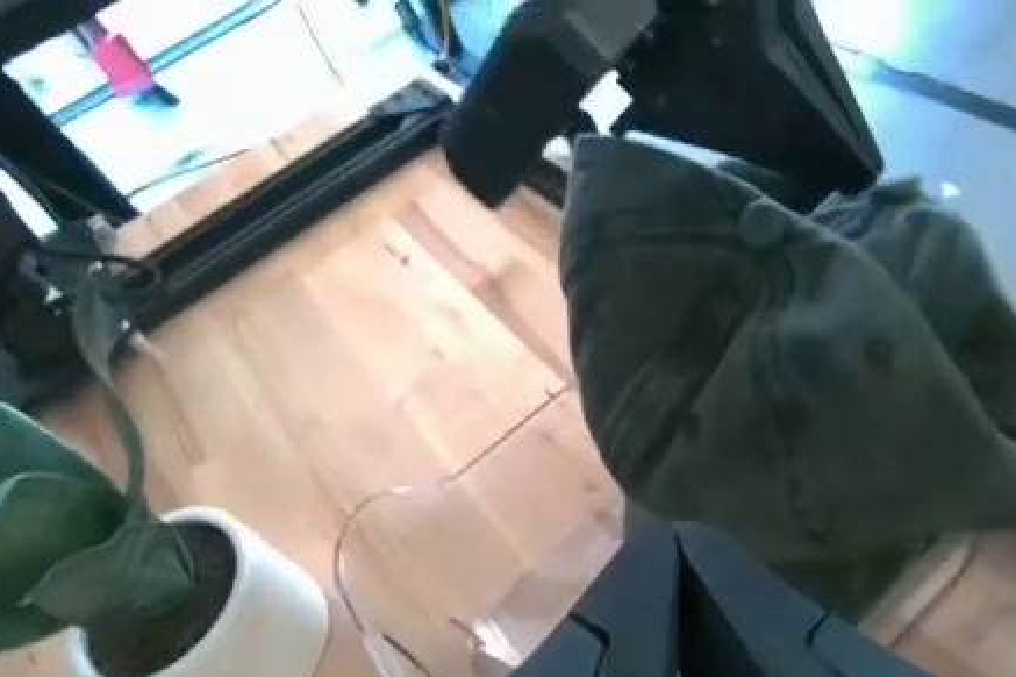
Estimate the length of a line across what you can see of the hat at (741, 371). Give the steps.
True span: about 15.8 cm
Edge pixels: (561, 270), (1009, 522)
Span in pixels = sqrt((1009 - 561)^2 + (522 - 270)^2) = 514 px
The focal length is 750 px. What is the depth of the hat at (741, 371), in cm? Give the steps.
Distance = focal length * true span / span in pixels = 750 * 15.8 / 514 = 23.1 cm
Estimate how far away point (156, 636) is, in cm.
34.8
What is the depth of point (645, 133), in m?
0.233
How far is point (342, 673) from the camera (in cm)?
39.4
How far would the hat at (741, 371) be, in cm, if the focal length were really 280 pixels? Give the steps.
Distance = focal length * true span / span in pixels = 280 * 15.8 / 514 = 8.6 cm
